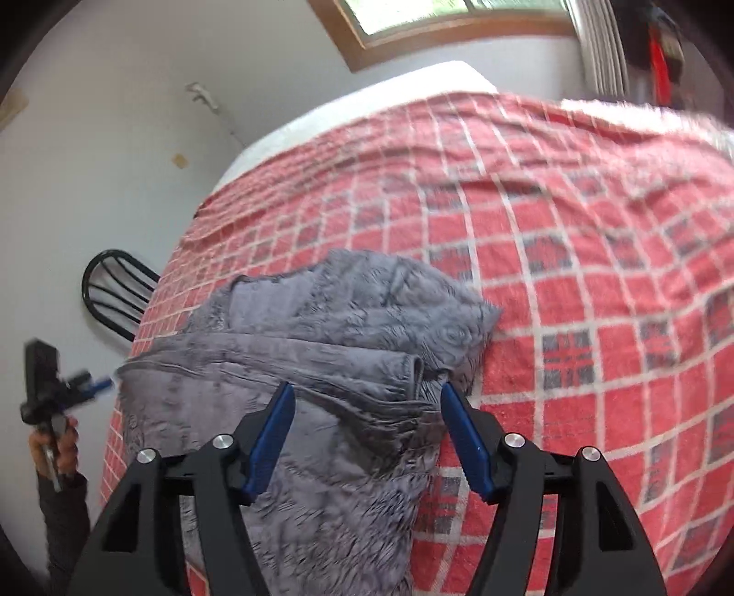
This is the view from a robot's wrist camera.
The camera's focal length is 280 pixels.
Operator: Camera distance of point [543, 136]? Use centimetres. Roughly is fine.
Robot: 29cm
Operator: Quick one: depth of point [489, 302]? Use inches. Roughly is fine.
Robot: 8in
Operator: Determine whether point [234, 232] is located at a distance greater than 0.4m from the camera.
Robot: yes
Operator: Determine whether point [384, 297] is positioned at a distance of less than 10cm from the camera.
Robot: no
